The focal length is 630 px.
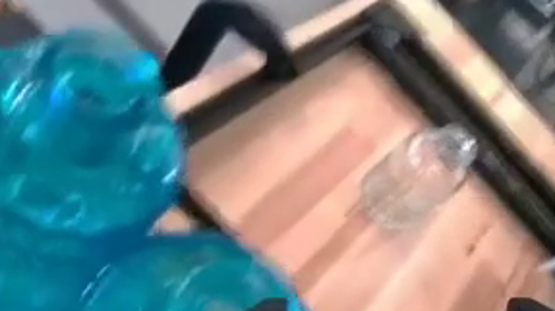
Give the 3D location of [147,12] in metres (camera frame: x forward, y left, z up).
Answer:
(1.796, 0.345, 0.384)

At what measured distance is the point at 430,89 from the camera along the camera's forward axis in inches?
26.00

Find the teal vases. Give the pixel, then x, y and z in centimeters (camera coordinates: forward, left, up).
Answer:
(43, 172), at (16.4, 5.8, -0.5)

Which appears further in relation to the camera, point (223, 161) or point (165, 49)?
point (165, 49)

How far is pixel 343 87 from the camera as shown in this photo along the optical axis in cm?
61.6

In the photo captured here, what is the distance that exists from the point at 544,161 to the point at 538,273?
169 mm

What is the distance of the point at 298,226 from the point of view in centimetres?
49.7

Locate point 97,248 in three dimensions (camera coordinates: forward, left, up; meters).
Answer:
(0.174, 0.048, -0.025)

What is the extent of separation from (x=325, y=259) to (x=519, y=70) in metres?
2.238

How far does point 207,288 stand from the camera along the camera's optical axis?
0.160 m

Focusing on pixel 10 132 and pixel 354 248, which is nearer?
pixel 10 132

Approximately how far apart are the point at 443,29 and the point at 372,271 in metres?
0.372

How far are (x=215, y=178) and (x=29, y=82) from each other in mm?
326

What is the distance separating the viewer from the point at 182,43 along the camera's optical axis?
580 mm

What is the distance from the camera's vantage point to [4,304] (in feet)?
0.654

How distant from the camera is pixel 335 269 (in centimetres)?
49.1

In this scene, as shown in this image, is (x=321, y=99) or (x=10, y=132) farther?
(x=321, y=99)

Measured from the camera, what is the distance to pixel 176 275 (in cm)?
16.2
